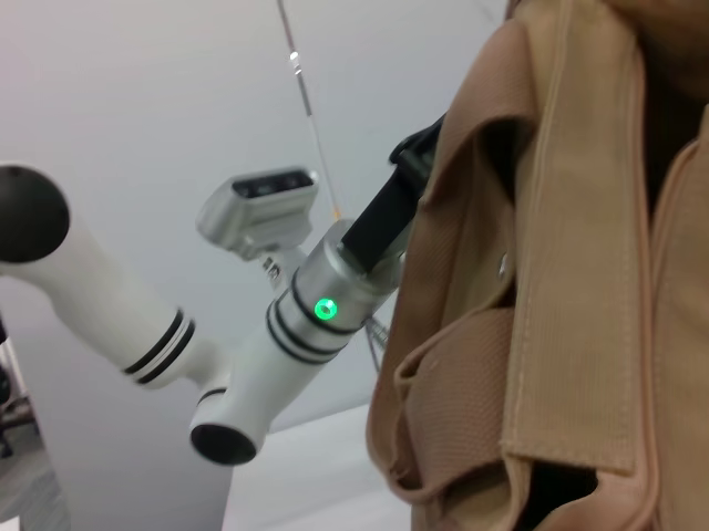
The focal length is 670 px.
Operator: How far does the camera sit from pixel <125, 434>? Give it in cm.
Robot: about 78.4 cm
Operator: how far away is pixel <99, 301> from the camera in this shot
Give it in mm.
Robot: about 487 mm
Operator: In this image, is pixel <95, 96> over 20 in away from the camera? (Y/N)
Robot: Y
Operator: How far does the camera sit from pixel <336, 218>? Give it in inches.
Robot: about 32.0 in
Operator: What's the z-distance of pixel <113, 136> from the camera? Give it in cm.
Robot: about 75.2 cm
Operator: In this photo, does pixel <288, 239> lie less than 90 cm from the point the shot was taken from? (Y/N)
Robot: Y
